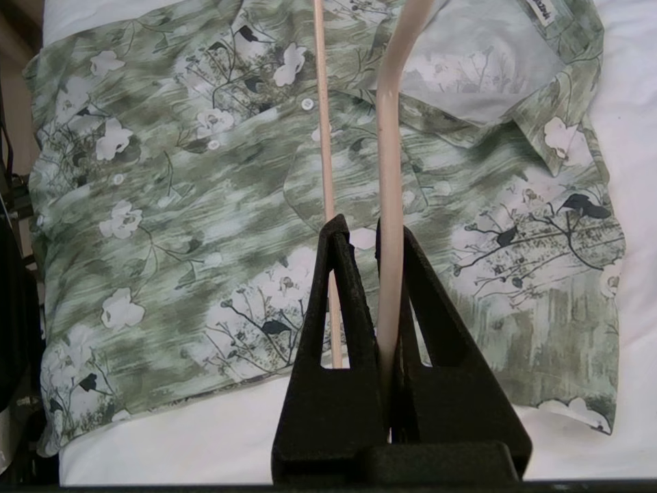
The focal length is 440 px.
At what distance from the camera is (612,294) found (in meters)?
0.307

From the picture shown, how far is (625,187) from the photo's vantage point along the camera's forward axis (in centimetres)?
35.0

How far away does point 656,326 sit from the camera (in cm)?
30.3

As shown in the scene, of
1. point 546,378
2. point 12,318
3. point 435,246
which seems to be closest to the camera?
point 546,378

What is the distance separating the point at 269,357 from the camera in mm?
344

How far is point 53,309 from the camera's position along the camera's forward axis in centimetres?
42.0

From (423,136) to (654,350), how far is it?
240 millimetres

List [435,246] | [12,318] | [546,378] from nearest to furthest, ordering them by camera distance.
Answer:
[546,378] < [435,246] < [12,318]

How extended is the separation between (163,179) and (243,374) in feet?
0.702

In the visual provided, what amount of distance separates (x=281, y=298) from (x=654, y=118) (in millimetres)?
350

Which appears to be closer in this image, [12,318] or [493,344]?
[493,344]

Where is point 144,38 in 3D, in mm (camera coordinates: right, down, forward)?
(-218, -247, 528)

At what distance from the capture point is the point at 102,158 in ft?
1.538

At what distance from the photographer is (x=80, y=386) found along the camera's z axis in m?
0.373

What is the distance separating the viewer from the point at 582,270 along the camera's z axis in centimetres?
31.6

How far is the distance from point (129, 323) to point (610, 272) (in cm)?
38.3

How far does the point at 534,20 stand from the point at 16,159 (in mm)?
620

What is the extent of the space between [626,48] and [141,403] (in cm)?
52.6

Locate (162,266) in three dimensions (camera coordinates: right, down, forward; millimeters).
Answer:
(-150, 18, 402)

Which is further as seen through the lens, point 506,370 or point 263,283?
point 263,283

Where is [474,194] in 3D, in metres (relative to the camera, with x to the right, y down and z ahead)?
(0.120, -0.043, 0.364)

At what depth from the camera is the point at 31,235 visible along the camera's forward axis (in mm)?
481
